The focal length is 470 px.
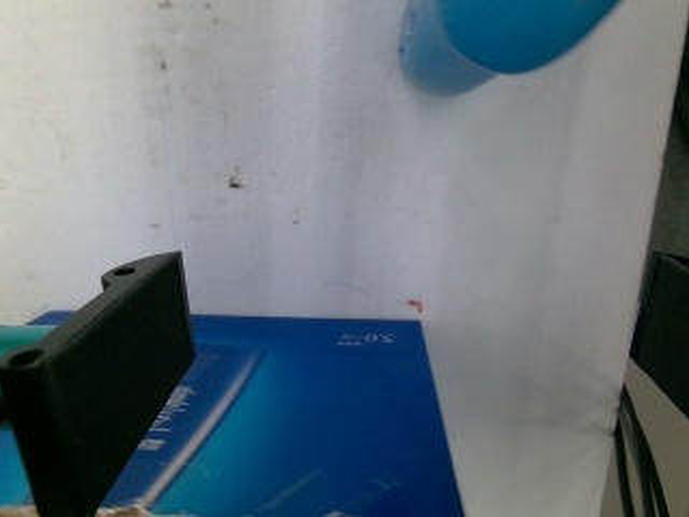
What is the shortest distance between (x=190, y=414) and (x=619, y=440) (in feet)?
0.959

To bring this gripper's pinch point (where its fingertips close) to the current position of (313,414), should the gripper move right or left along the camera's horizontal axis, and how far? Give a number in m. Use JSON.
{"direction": "left", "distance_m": 0.030}

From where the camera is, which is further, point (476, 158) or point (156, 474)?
point (476, 158)

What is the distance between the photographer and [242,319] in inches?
11.78

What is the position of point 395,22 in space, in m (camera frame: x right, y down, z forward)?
(0.028, -0.130, 0.254)

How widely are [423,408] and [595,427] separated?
18.6cm

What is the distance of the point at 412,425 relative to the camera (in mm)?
198

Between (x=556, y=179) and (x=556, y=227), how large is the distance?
29 mm

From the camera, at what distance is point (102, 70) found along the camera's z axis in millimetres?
270

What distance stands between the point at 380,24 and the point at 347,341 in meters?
0.178

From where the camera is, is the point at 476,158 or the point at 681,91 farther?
the point at 681,91

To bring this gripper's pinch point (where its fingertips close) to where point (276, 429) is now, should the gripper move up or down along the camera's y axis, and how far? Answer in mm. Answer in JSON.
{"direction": "down", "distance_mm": 65}

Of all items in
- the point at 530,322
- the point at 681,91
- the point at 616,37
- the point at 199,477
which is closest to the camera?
the point at 199,477

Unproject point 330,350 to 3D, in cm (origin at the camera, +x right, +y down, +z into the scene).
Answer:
(-0.7, 5.1, 26.1)

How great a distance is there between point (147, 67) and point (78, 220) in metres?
0.103

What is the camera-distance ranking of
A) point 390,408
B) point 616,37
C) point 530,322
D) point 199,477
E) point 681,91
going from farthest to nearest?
point 681,91, point 530,322, point 616,37, point 390,408, point 199,477

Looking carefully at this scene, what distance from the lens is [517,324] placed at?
299 mm

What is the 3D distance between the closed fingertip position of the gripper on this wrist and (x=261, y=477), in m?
0.104

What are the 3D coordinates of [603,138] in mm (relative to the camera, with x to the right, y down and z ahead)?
(153, -70, 265)

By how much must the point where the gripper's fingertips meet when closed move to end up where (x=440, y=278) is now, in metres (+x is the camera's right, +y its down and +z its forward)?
(0.044, 0.007, 0.181)

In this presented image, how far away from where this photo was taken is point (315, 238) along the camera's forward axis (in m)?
0.290

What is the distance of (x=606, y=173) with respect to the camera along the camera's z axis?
10.64 inches

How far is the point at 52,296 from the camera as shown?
310mm

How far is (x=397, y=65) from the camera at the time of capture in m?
0.260

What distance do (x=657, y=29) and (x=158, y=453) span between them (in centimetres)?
32.5

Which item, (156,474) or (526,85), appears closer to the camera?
(156,474)

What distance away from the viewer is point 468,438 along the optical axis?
32.4 cm
